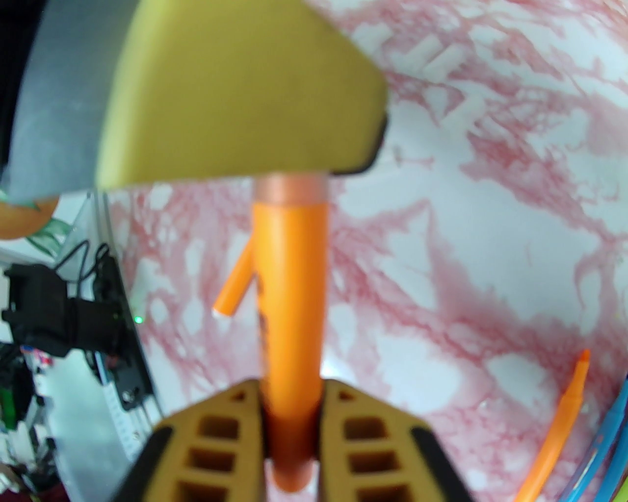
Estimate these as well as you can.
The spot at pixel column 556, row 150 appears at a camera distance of 0.15 m.
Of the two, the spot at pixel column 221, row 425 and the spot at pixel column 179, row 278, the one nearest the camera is the spot at pixel column 221, row 425.
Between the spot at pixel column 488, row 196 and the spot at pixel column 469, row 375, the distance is 0.10 m.
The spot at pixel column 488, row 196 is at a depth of 0.17 m.
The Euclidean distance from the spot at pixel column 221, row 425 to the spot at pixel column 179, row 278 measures 0.25 m.
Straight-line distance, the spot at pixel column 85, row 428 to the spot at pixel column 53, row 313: 0.27 m.
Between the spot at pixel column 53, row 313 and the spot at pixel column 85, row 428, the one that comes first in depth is the spot at pixel column 53, row 313.
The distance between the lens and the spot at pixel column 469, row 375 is 0.15 m.
